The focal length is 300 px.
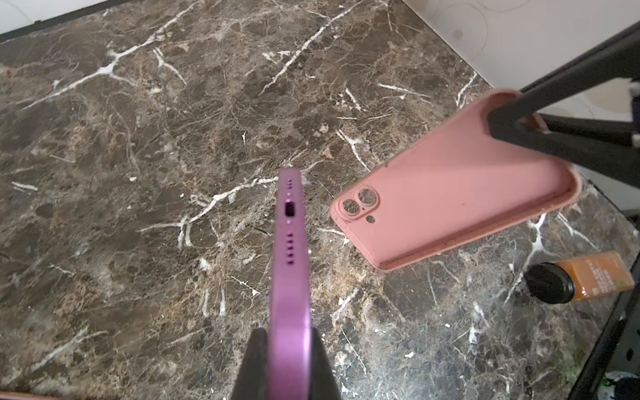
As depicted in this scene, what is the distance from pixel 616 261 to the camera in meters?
0.414

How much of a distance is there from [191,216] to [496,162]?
0.917 feet

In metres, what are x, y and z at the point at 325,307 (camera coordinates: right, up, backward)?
(0.003, -0.105, -0.335)

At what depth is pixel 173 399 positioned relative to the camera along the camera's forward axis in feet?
0.880

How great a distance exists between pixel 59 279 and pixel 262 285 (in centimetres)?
19.4

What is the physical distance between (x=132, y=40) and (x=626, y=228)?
74.5 cm

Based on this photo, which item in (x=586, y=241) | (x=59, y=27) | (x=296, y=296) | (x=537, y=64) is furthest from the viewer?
(x=537, y=64)

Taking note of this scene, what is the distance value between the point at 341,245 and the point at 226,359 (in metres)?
0.162

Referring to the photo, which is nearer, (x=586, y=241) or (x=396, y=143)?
(x=396, y=143)

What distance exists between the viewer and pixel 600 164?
0.524 feet

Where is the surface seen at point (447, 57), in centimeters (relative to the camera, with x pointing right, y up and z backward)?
(21.4, 23.0, -53.3)

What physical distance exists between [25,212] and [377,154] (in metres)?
0.407

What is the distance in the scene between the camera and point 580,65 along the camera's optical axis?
14.9 centimetres

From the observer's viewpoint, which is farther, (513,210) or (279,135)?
(279,135)

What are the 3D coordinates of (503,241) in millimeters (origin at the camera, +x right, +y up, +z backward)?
(232, -47, -432)

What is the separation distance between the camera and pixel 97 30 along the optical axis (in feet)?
1.176

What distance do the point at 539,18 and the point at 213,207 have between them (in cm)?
56.7

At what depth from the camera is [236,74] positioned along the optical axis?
39.9 cm

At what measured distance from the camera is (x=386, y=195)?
0.242 metres

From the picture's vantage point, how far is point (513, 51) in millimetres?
553

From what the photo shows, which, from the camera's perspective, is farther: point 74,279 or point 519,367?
point 519,367

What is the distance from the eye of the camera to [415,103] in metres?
0.474

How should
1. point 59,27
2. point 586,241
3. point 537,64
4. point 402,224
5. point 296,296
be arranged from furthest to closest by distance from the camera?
1. point 537,64
2. point 586,241
3. point 59,27
4. point 402,224
5. point 296,296
